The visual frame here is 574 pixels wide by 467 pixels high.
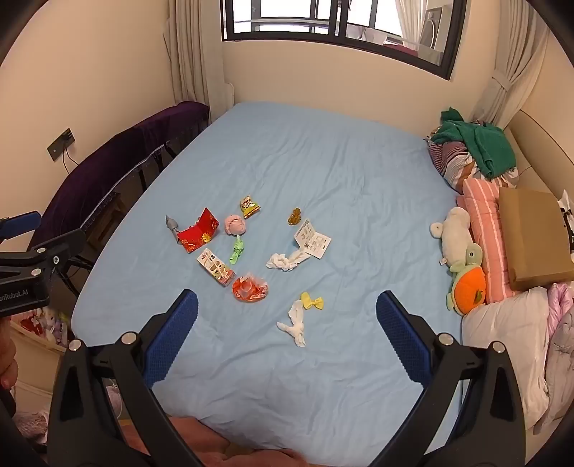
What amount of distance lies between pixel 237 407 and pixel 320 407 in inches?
8.27

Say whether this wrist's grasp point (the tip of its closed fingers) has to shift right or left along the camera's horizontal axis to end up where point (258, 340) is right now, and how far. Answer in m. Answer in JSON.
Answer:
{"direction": "left", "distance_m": 0.074}

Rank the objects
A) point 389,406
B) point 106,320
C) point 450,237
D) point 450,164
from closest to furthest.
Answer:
point 389,406 → point 106,320 → point 450,237 → point 450,164

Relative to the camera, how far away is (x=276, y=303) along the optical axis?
0.59 m

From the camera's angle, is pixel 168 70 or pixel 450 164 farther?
pixel 168 70

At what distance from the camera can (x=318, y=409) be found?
421mm

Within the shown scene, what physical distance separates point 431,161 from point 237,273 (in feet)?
3.98

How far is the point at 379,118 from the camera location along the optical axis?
1250 mm

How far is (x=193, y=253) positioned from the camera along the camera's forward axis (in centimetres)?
67.3

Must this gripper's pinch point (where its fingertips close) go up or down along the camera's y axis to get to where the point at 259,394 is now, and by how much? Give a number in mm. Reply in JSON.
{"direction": "down", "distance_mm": 374}

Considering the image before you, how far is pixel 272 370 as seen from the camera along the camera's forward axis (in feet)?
1.59

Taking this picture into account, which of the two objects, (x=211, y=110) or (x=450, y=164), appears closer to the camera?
(x=450, y=164)

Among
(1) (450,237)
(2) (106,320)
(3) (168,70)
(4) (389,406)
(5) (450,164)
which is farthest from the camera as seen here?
(3) (168,70)

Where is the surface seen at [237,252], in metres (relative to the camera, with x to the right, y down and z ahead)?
(-0.150, 0.065, 0.662)

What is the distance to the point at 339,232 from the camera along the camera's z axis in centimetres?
73.4

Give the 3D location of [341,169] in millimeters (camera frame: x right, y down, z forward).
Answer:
(242, -275, 933)

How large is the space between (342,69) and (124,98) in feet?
4.48

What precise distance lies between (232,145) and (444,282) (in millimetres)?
1115

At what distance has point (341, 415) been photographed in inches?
16.05

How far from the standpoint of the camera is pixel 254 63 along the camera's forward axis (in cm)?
116.8

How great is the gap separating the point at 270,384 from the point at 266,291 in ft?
0.85

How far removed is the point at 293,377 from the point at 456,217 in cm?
82.1

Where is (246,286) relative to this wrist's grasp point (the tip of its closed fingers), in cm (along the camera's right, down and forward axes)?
(-11.1, 11.3, 45.5)

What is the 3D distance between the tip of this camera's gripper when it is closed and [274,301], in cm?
49.2

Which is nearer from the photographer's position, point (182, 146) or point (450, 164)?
point (450, 164)

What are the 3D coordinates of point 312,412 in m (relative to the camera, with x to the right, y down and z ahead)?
(0.066, 0.457, 0.417)

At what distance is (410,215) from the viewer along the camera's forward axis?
794 millimetres
